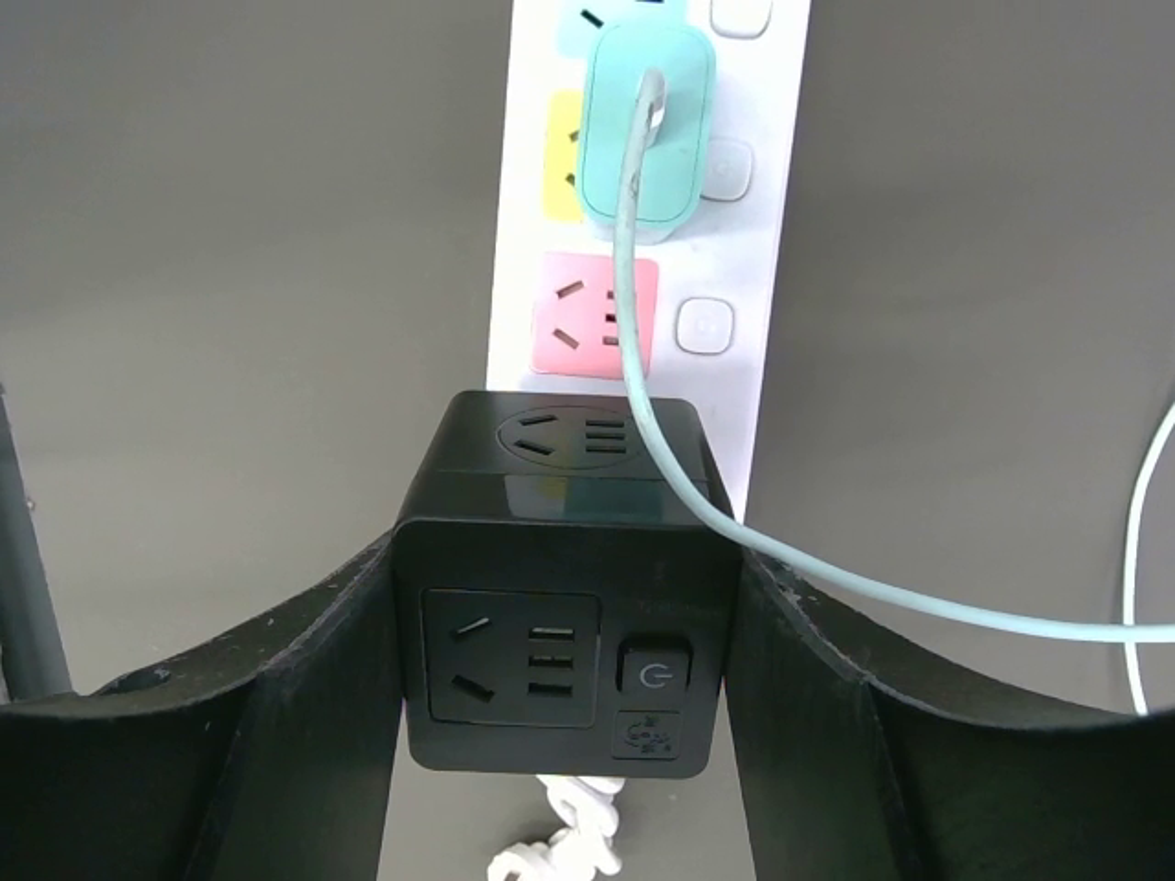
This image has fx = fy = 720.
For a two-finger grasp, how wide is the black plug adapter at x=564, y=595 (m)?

Approximately 0.058 meters.

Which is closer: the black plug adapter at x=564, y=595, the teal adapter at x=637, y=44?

The black plug adapter.

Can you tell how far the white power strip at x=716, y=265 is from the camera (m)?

Approximately 0.196 meters.

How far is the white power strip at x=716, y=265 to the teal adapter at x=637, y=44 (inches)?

Approximately 2.5 inches.

